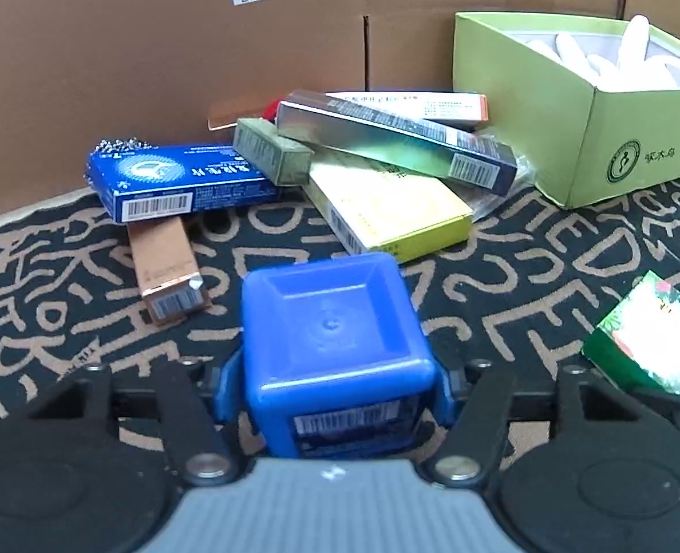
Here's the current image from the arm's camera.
From the lens, the spot at pixel 272,66 is about 29.1 centimeters away.
The distance between the lens and the spot at pixel 354,351 is 11.5 centimeters.
From where the picture was taken, the spot at pixel 241,121 is about 26.2 centimeters away.
The Euclidean distance from the spot at pixel 201,307 to the spot at pixel 436,187 measures 14.4 centimeters.
Of the spot at pixel 40,55 and the spot at pixel 490,348, the one with the larger depth is the spot at pixel 40,55.
Measured from the camera, the spot at pixel 201,307 is 20.3 centimeters away.
In this image, the depth of the spot at pixel 436,187 is roughly 23.7 centimeters.
